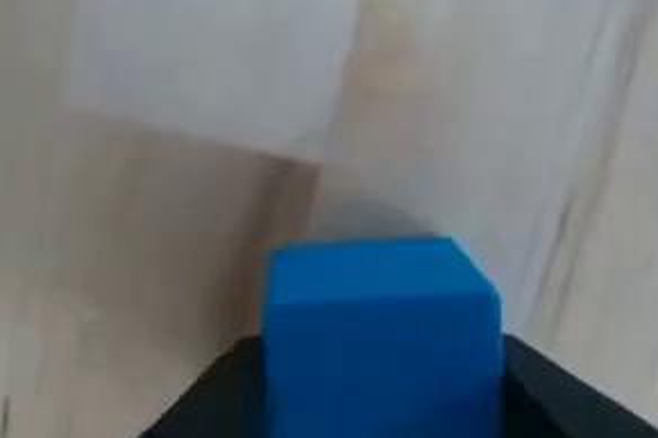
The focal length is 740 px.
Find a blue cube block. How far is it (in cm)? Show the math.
Location: (382, 307)
Opposite edges: (269, 381), (502, 366)
Apparent size = √((502 - 269)² + (381 - 366)²) = 233 px
Actual size ≈ 2.9 cm
Distance from the camera = focal length · actual size / apparent size = 740 · 2.9 / 233 = 9.2 cm
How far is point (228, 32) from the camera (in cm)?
11.4
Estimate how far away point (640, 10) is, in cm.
11.1
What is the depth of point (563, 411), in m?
0.078
